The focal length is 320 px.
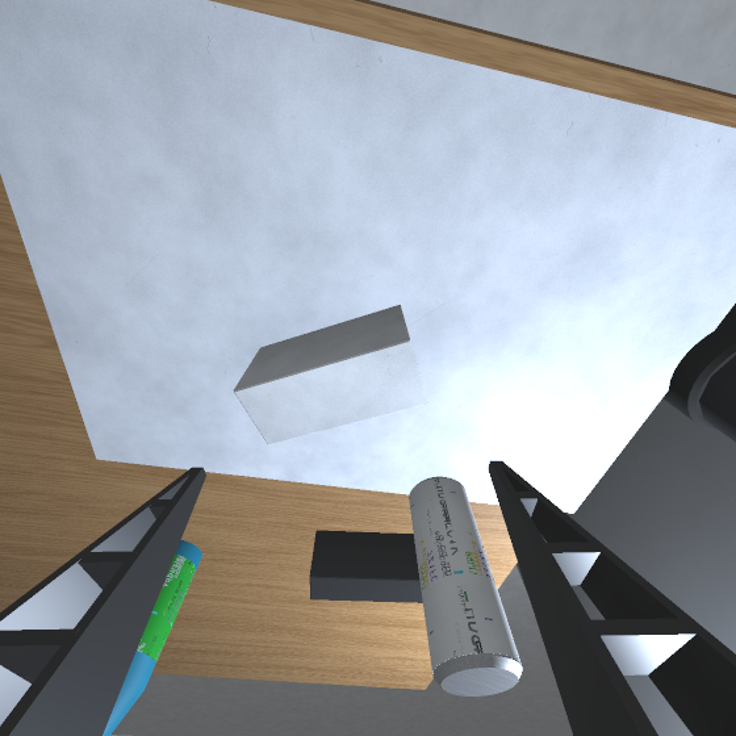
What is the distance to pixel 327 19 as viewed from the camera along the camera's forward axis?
0.147 metres

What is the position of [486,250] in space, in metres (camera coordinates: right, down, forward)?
(0.072, -0.072, 0.197)

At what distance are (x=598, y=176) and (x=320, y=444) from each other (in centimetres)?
25.8

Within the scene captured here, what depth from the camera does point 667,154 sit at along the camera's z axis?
173mm

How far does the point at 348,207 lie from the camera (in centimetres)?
18.5

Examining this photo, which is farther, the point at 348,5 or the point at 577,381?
the point at 577,381

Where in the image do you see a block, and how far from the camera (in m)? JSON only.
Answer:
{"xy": [364, 567], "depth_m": 0.306}

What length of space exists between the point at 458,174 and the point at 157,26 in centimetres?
15.6

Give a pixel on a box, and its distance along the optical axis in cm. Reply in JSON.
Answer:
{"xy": [333, 377], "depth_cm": 17.7}

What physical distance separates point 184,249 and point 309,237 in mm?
76

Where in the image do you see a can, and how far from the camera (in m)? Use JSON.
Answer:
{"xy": [460, 594], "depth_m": 0.208}

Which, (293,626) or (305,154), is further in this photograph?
(293,626)

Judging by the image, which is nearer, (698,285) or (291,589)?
(698,285)

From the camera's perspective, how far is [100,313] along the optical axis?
216mm

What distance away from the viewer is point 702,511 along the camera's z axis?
434mm

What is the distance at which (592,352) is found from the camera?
9.17 inches

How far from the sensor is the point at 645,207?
186 millimetres

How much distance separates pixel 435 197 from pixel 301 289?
0.316 feet

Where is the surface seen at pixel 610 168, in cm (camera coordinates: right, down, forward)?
(13.2, -10.8, 17.6)

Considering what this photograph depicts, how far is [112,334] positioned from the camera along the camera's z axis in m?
0.223
